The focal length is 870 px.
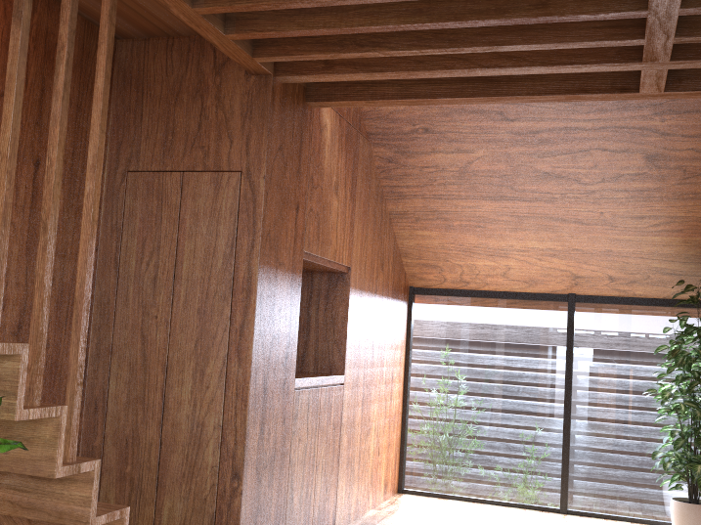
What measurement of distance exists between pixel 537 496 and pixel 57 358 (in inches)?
152

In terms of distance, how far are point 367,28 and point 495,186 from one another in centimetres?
251

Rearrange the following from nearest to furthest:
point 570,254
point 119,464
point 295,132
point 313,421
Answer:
1. point 119,464
2. point 295,132
3. point 313,421
4. point 570,254

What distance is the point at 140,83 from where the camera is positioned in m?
4.09

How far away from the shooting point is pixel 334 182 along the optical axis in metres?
4.83

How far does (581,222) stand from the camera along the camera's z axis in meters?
5.70

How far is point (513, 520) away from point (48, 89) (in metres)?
4.06

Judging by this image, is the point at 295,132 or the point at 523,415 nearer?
the point at 295,132

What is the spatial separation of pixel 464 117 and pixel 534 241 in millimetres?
1222

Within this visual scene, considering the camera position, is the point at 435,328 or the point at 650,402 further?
the point at 435,328

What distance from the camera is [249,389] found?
3778 millimetres

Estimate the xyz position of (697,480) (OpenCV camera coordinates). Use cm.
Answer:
(214, 135, 547)

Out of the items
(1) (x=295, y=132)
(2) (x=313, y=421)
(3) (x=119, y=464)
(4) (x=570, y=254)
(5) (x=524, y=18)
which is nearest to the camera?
(5) (x=524, y=18)

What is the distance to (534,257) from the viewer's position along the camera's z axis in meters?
6.10

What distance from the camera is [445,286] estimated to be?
6607 millimetres

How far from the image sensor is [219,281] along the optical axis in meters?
3.87

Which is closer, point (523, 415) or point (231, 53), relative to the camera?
point (231, 53)

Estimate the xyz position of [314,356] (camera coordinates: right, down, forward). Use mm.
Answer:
(-218, 563, 5199)

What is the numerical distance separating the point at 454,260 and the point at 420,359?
85 centimetres

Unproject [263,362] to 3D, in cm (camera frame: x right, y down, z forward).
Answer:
(-39, 45, 392)

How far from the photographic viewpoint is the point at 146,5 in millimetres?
3687

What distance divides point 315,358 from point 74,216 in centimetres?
186

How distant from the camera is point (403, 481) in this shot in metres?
6.58
